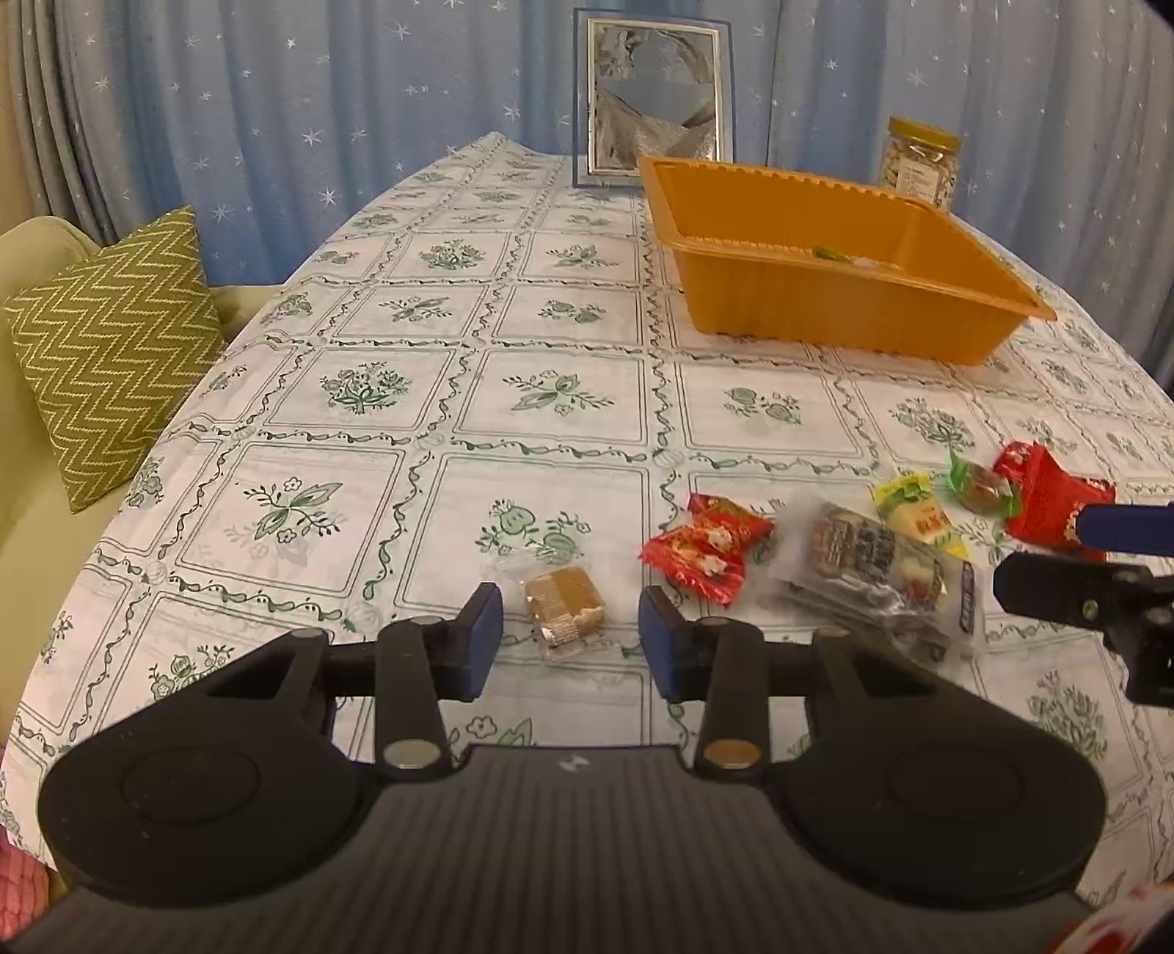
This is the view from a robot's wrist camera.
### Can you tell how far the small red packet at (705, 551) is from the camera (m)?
0.173 metres, roughly.

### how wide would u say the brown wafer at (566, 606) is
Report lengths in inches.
It measures about 0.9 inches.

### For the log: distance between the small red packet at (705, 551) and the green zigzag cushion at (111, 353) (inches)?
I get 34.2 inches.

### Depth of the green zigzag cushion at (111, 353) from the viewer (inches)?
I'd say 23.3 inches.

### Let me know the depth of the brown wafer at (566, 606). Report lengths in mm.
Depth: 162 millimetres.

